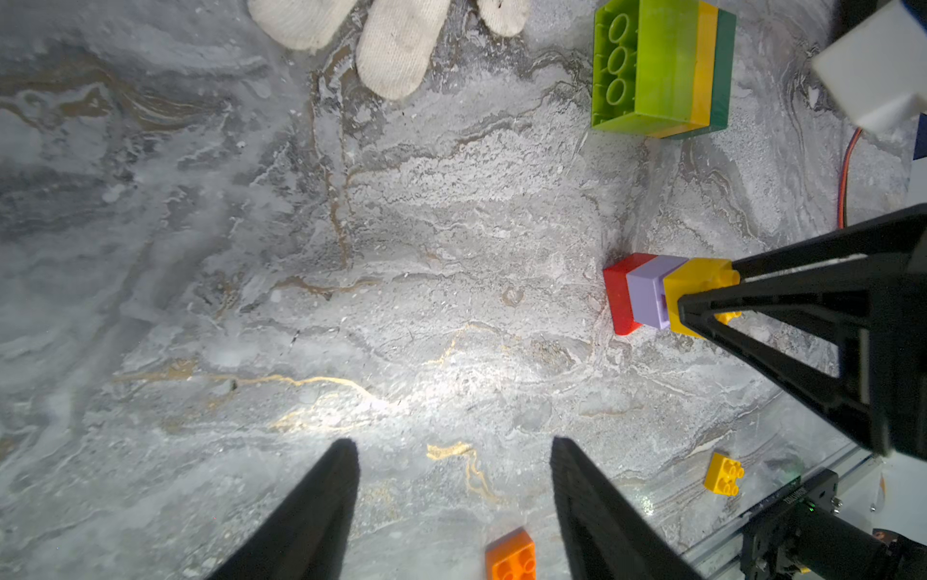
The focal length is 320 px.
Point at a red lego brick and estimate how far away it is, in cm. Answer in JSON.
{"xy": [616, 274], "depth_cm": 21.4}
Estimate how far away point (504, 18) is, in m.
0.165
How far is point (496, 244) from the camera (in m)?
0.184
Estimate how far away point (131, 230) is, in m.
0.120
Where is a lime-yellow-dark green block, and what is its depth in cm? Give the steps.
Pixel: (645, 31)
Edge pixels: (593, 63), (695, 68)
Size in pixels = sqrt((695 - 593)^2 + (68 - 63)^2) = 102 px
True size: about 5.9 cm
Distance from the camera = focal length * true size / size in pixels = 320 * 5.9 / 102 = 18.5 cm
